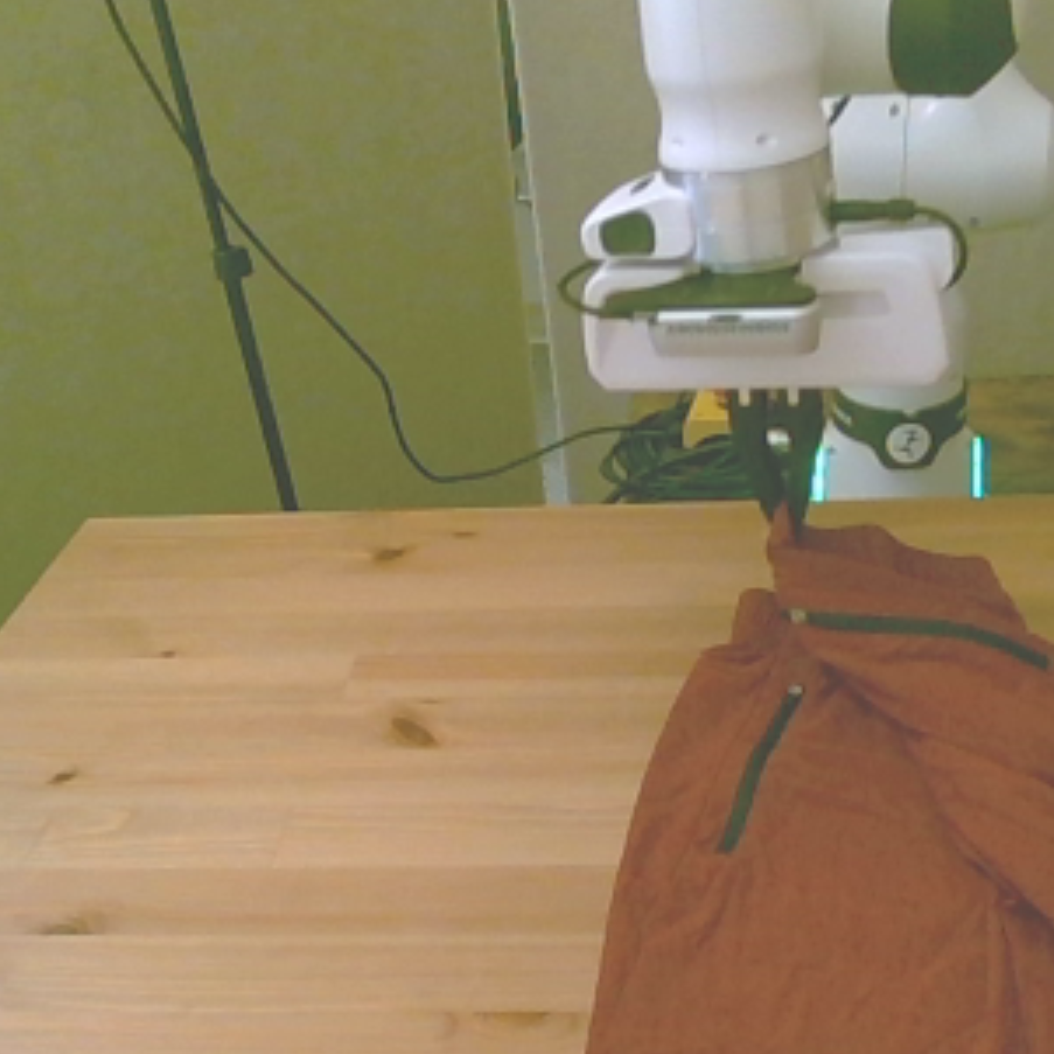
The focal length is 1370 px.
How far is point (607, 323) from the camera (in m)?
0.751
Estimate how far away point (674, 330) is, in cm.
74.3
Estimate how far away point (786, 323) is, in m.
0.724
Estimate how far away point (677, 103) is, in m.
0.653
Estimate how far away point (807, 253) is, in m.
0.702
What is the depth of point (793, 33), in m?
0.635
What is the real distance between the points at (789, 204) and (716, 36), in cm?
8.7
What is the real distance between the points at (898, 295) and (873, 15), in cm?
13.6
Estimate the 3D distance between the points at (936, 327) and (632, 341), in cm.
16.6
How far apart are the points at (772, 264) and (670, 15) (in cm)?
13.0
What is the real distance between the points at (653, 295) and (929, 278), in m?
0.148
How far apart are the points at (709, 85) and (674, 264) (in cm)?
9.4
